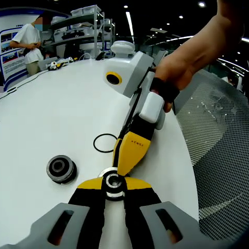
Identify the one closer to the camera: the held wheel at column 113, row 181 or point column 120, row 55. held wheel at column 113, row 181
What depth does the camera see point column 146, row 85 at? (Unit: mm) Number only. 135
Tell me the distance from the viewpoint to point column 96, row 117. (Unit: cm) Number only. 24.0
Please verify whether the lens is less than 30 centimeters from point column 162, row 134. yes
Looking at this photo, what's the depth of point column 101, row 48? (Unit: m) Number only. 2.188
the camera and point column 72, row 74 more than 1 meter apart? no
